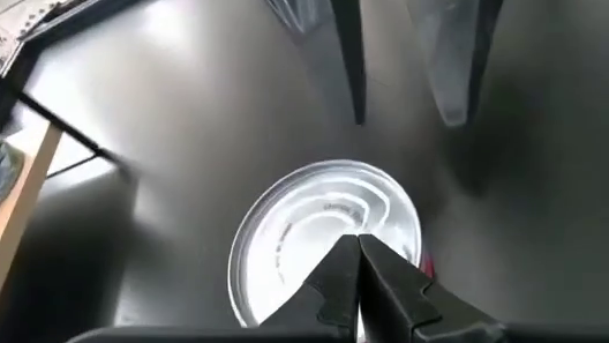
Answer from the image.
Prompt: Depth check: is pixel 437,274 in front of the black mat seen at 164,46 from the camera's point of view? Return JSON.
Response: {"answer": true}

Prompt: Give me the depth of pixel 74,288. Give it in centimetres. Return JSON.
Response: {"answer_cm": 25.5}

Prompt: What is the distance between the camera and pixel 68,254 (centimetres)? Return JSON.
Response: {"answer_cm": 27.8}

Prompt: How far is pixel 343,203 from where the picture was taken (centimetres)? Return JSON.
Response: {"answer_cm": 16.8}

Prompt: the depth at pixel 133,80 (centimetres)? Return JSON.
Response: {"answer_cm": 38.8}

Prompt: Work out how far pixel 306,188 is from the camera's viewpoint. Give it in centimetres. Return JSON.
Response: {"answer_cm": 17.8}

